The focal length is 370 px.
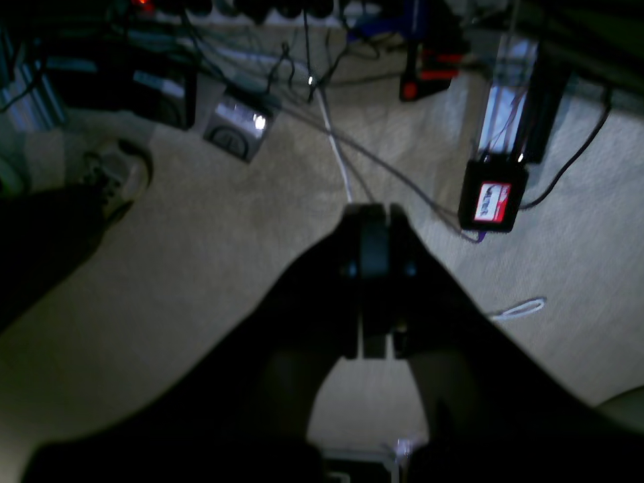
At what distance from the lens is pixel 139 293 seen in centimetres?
101.7

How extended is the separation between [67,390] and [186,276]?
0.818 m

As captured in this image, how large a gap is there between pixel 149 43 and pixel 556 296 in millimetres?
900

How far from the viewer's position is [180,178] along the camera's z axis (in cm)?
79.1

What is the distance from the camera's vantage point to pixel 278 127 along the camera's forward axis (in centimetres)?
68.3

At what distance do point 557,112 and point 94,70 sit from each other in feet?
2.438

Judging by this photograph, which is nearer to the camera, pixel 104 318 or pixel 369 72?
pixel 369 72

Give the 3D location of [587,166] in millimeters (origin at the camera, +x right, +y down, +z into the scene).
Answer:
(459, -130, 573)

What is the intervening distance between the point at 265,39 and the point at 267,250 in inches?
16.69

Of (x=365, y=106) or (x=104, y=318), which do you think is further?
(x=104, y=318)

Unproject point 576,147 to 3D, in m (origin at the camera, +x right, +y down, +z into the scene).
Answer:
(0.428, -0.159, 0.560)

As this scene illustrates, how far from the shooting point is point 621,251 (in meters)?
0.644

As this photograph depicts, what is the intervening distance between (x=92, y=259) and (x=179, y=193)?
343 millimetres

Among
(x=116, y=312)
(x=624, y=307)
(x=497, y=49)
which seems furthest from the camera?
(x=116, y=312)

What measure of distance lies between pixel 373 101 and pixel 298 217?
0.282 meters

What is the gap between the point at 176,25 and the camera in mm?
595

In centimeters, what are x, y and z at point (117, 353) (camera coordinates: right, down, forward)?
(-61.6, 34.2, 119.7)

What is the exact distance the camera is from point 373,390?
0.975 m

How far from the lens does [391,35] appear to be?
21.90 inches

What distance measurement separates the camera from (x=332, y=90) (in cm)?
63.1

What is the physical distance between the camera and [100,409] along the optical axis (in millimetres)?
1416

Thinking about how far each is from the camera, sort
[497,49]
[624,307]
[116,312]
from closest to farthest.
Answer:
[497,49] < [624,307] < [116,312]

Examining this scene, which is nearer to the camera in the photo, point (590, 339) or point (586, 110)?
point (586, 110)
